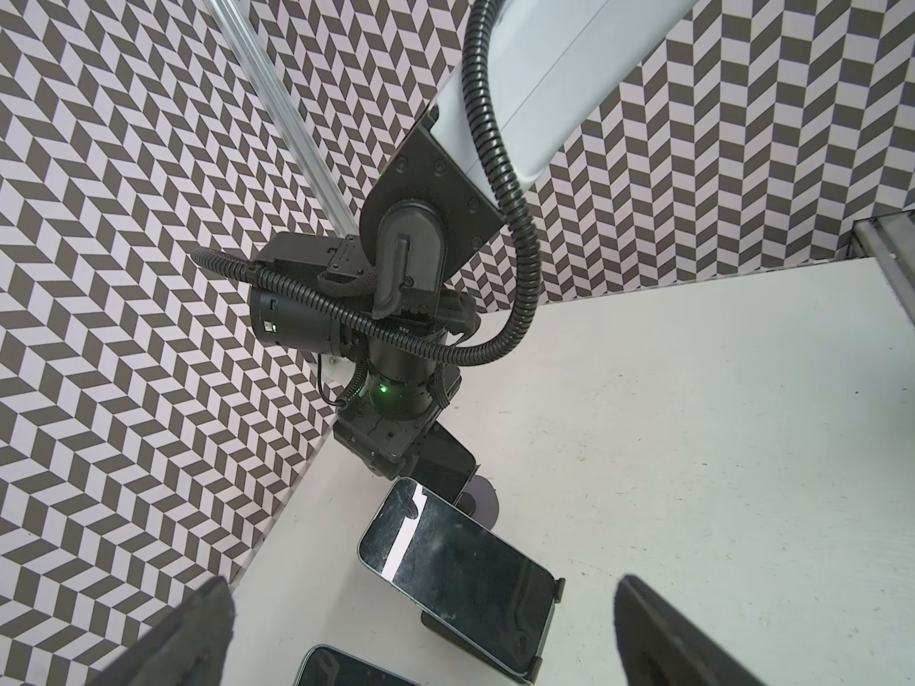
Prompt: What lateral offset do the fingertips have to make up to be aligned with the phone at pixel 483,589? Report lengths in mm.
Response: right 53 mm

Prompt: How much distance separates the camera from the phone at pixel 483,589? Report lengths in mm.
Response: 289 mm

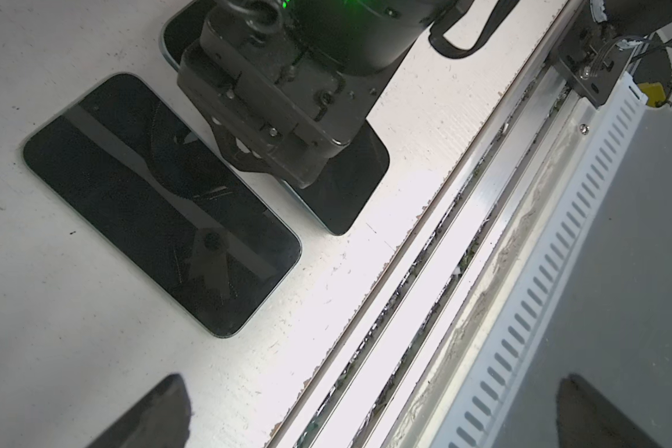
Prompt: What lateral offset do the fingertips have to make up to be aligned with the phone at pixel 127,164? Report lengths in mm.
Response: left 133 mm

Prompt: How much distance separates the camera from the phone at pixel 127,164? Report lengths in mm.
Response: 223 mm

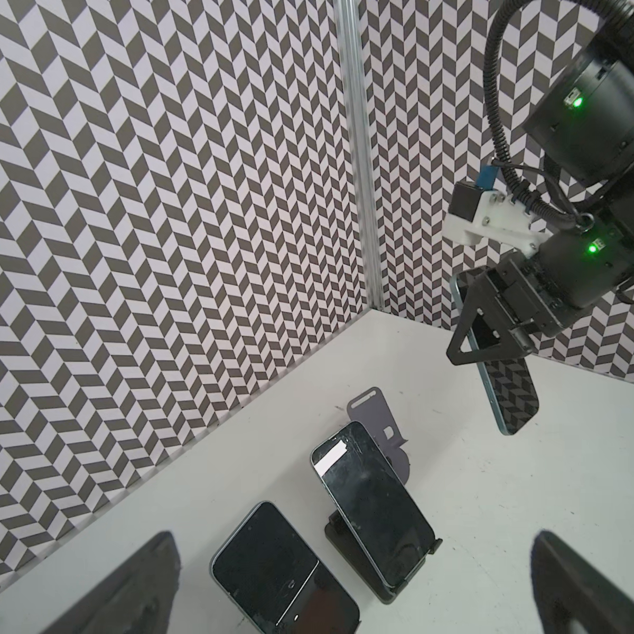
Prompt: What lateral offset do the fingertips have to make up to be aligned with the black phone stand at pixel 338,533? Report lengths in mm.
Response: left 6 mm

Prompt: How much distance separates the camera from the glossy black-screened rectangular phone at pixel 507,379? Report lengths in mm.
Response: 322 mm

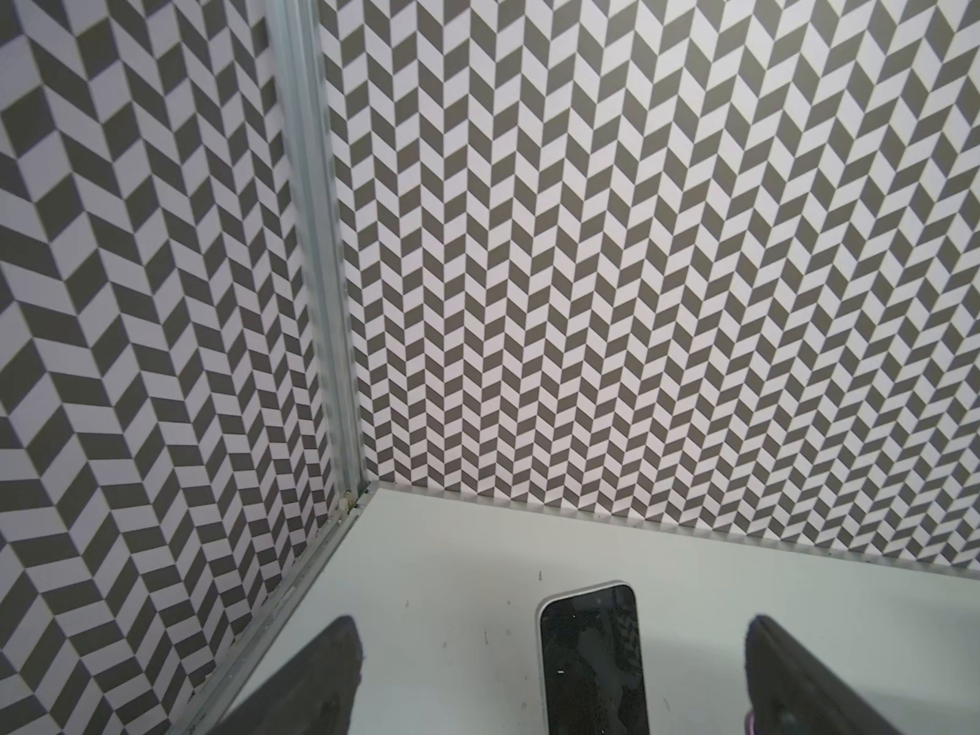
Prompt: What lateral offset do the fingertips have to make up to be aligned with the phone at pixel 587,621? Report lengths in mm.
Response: right 31 mm

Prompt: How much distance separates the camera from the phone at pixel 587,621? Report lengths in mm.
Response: 268 mm

